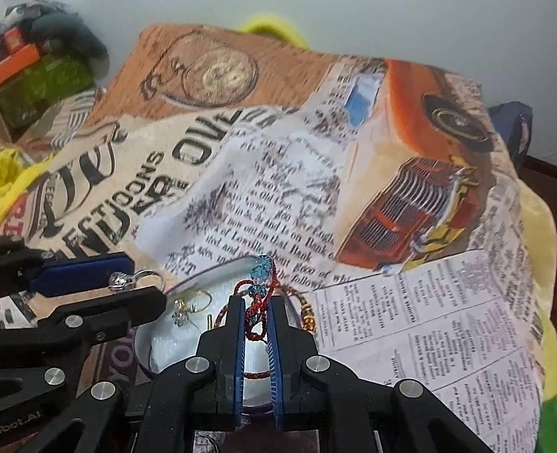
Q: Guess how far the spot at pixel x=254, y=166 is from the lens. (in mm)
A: Approx. 262 millimeters.
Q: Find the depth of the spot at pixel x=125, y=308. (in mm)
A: Approx. 112 millimeters.
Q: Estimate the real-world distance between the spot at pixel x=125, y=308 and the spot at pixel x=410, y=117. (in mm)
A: Approx. 499 millimeters.
